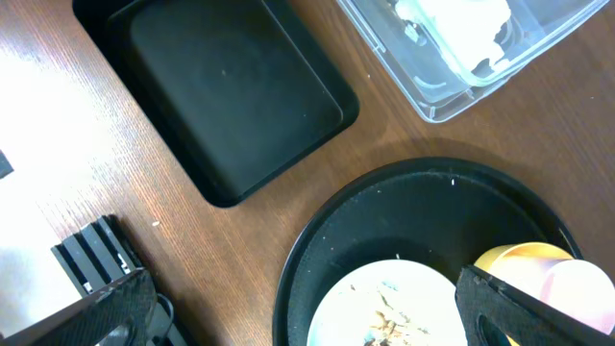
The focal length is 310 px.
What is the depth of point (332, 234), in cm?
35.5
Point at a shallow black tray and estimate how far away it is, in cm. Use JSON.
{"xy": [432, 210], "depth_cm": 36.5}
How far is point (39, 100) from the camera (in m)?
0.342
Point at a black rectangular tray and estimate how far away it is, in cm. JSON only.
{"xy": [240, 89], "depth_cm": 35.7}
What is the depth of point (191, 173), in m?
0.340
